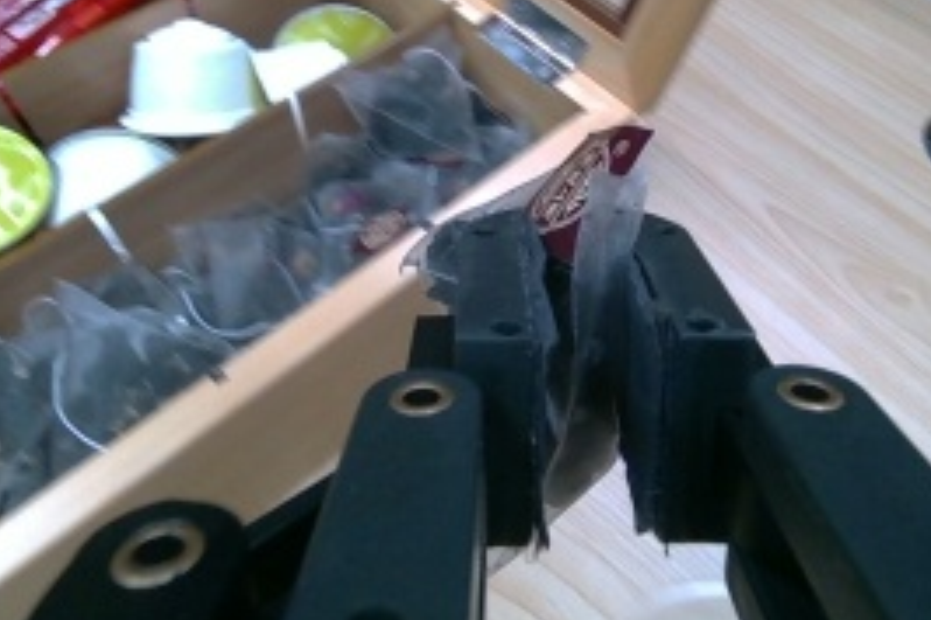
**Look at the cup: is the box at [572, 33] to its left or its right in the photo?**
right

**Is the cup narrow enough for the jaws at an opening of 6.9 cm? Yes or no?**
yes

